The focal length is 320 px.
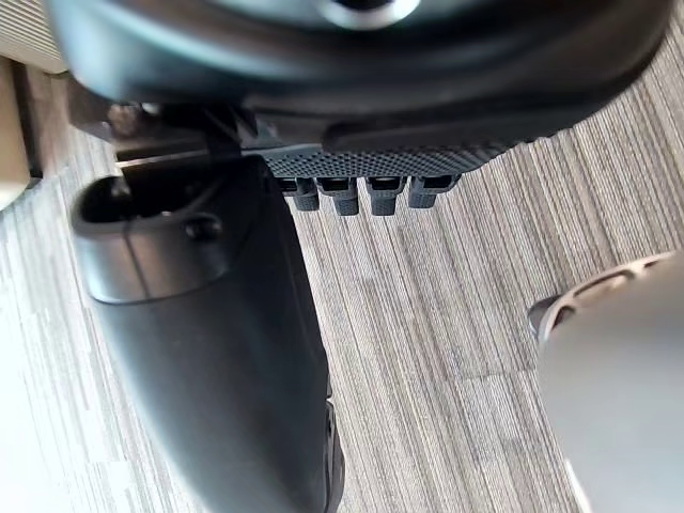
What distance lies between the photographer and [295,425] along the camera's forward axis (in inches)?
2.86

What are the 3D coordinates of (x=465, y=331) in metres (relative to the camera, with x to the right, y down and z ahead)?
(0.201, 0.125, 0.563)

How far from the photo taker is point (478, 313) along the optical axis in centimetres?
55.5

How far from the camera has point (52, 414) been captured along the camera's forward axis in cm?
91.7

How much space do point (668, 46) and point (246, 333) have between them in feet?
2.289

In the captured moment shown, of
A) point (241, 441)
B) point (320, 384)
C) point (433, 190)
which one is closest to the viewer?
point (241, 441)

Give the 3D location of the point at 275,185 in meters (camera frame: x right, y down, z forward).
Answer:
(-0.016, -0.016, 0.069)

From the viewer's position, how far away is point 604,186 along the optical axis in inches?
19.12

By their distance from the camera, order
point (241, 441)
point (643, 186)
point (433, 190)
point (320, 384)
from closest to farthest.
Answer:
1. point (241, 441)
2. point (320, 384)
3. point (433, 190)
4. point (643, 186)

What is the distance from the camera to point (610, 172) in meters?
0.483

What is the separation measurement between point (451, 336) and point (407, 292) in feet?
0.352

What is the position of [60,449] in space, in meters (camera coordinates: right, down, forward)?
(-0.836, 0.546, 0.911)

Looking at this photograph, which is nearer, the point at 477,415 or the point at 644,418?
the point at 644,418

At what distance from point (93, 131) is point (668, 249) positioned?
2.109ft

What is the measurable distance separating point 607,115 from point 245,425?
632mm

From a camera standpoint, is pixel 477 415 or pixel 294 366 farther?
pixel 477 415

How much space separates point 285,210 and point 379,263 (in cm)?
54.7

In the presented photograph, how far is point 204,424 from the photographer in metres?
0.062

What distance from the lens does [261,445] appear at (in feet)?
0.218

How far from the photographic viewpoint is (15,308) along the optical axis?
95.4 centimetres

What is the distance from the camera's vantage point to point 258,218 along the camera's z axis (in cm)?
6.2

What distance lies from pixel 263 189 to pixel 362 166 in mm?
31
